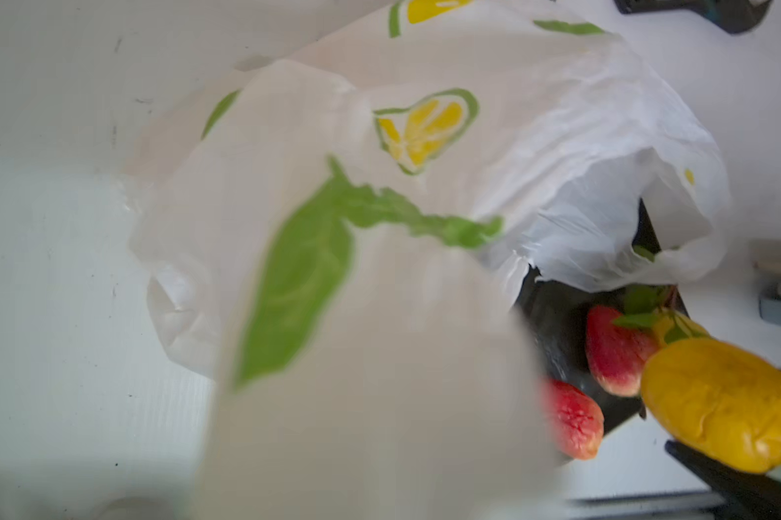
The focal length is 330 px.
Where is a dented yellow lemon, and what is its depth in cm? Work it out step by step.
Pixel: (730, 407)
Edges: (703, 453), (752, 354)
Size in the image = √((752 - 703)² + (453 - 354)²) = 110 px
Physical size ≈ 5.6 cm
Distance = focal length · physical size / size in the image = 330 · 5.6 / 110 = 16.8 cm
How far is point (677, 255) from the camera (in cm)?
25.5
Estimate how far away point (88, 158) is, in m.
0.259
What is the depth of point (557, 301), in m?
0.315
